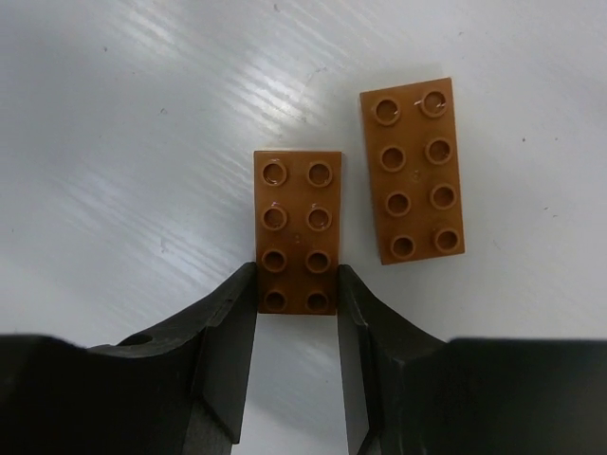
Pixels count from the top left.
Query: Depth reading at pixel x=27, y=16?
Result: ~13.1 centimeters
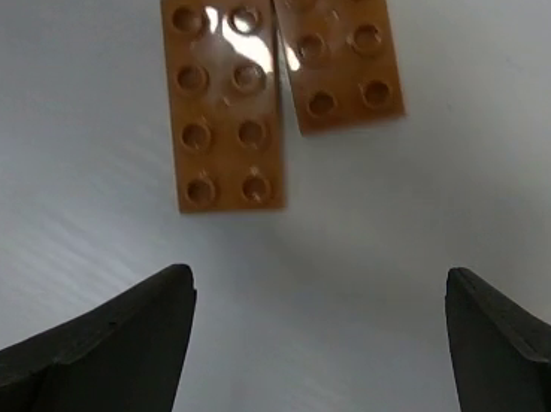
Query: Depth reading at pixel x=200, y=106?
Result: ~17.1 centimeters
